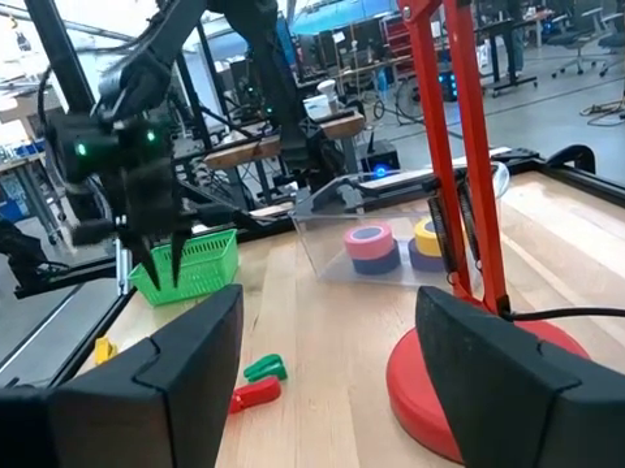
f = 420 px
point (x=215, y=96) camera distance - 2472 mm.
point (x=262, y=290) camera distance - 578 mm.
point (x=347, y=282) camera distance - 540 mm.
point (x=248, y=243) camera distance - 764 mm.
